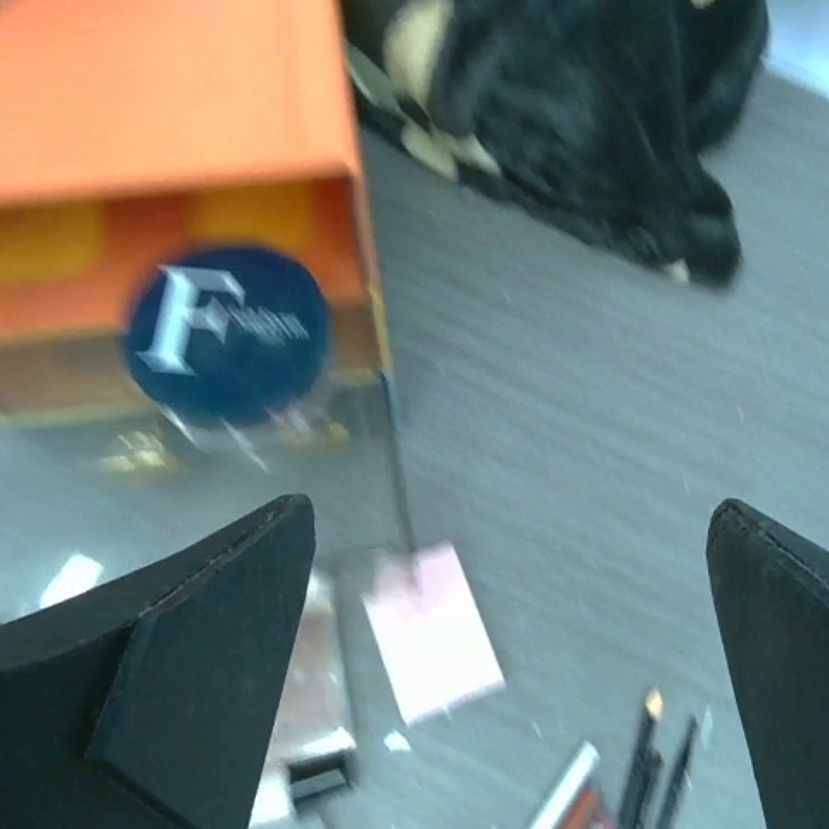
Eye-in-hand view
required lateral move for the orange box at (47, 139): Left.
